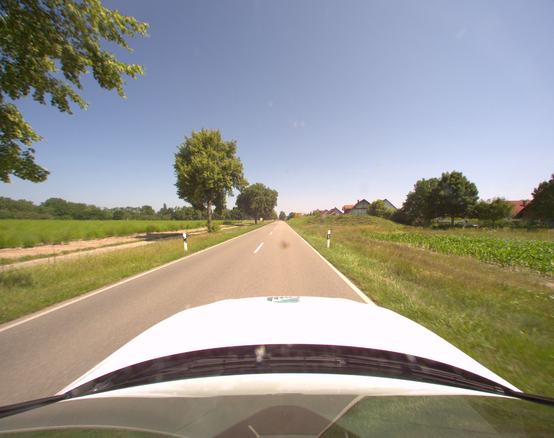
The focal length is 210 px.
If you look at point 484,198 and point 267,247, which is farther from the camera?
point 484,198

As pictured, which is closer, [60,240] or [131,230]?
[60,240]

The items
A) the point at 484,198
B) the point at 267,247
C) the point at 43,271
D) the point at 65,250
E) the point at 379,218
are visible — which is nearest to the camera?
the point at 43,271

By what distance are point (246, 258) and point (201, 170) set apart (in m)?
12.2

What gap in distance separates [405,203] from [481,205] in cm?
1445

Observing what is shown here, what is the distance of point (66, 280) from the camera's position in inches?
218

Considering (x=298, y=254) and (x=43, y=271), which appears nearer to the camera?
(x=43, y=271)

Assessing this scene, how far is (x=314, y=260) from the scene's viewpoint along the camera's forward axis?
7634 millimetres

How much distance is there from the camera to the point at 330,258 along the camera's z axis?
24.7 ft

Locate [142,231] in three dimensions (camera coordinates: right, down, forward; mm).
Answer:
(-16584, 1576, 24912)

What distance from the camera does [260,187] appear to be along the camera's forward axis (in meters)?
56.8

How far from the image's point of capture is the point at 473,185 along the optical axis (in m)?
36.8

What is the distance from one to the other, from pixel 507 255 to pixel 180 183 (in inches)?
841

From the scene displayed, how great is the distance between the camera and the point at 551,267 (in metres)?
6.86

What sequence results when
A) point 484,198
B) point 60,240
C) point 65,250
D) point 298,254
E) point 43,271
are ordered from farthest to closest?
1. point 484,198
2. point 60,240
3. point 65,250
4. point 298,254
5. point 43,271

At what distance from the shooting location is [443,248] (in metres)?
10.8

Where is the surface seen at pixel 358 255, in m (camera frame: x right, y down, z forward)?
(3.02, 1.43, 8.08)

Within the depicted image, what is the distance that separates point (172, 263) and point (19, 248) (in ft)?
43.8

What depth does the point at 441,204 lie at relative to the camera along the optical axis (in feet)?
126

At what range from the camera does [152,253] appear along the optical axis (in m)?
10.2

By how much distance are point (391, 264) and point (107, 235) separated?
83.5ft

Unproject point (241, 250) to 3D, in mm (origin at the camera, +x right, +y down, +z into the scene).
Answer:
(-2003, 1624, 10484)

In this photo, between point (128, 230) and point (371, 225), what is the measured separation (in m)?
35.8
